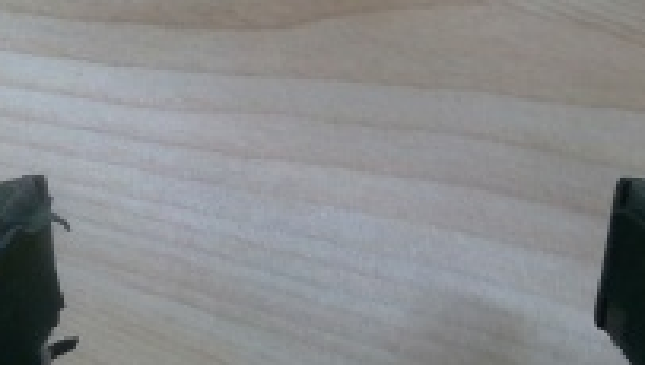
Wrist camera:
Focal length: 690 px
<question>Determine the distance from pixel <290, 36> to pixel <602, 11>. Give it in centimeters. Digits only.</question>
<answer>6.8</answer>
<question>Camera distance of pixel <602, 11>? Give it in centimeters. Digits only.</question>
<answer>15.5</answer>
<question>At what distance from the camera does pixel <436, 220> appear? Give it in centimeters. Digits only.</question>
<answer>13.7</answer>
<question>I need to know if pixel <522, 201> is closer than 8.3 centimetres to the camera. Yes or no?</question>
<answer>no</answer>
